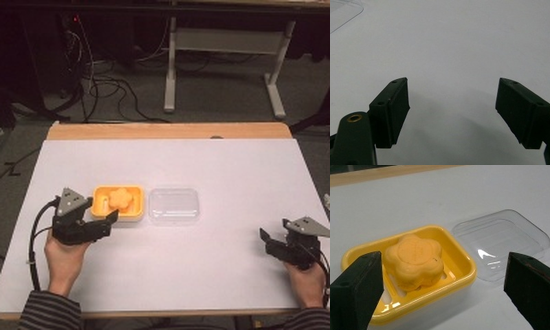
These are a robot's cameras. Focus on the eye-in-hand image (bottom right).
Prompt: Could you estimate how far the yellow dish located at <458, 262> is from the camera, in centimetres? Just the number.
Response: 21.9

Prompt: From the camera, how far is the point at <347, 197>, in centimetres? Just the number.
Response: 31.2

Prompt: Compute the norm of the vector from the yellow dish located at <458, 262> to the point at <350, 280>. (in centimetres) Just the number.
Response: 16.3

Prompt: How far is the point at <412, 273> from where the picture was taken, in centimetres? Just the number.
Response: 17.5

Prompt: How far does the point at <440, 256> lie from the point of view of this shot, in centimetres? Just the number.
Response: 20.1

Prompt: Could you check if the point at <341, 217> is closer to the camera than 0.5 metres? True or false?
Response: true

